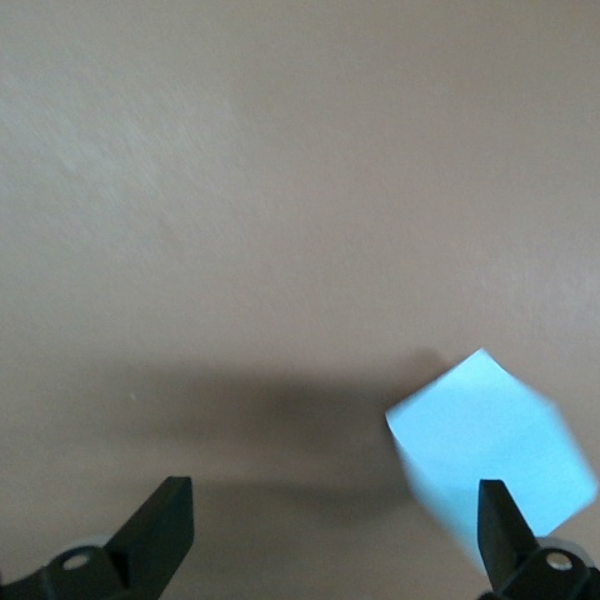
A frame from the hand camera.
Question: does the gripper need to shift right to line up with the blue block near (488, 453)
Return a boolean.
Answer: true

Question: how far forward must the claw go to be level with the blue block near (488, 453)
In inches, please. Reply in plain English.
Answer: Looking down the gripper's axis, the fingertips are behind the blue block near (488, 453) by 2.4 in.

